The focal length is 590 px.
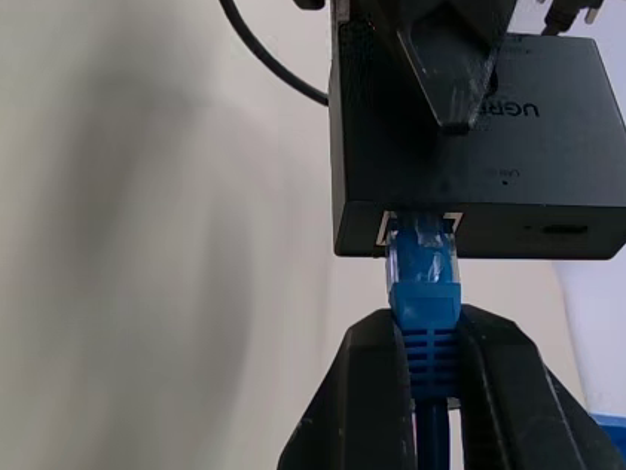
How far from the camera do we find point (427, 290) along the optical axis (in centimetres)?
9.4

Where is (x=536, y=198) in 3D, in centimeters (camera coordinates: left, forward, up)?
(-3.9, 10.1, 0.6)

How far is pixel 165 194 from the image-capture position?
23.2 cm

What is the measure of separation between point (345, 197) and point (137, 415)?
0.377 feet

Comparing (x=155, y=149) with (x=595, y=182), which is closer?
(x=595, y=182)

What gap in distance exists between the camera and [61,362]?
0.17 m

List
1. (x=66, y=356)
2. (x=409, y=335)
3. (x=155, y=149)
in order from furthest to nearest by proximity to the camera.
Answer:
(x=155, y=149), (x=66, y=356), (x=409, y=335)

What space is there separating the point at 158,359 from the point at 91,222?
0.05m

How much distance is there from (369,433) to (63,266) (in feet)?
0.47

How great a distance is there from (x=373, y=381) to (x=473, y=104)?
2.34 inches

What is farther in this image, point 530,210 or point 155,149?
point 155,149

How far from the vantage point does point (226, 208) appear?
0.26m

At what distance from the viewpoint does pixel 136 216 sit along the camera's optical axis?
8.46 inches

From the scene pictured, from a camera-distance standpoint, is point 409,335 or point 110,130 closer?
point 409,335

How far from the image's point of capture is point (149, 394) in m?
0.19

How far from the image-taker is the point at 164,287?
0.695ft

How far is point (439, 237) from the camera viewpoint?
0.10m

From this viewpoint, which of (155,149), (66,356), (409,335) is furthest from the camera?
(155,149)

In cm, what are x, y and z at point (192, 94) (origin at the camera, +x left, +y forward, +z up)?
(5.3, 27.1, 6.2)

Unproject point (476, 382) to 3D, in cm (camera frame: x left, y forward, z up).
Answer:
(-2.1, 7.2, -1.9)

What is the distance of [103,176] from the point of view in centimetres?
21.0

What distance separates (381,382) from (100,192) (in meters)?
0.16

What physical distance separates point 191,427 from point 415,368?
0.13m
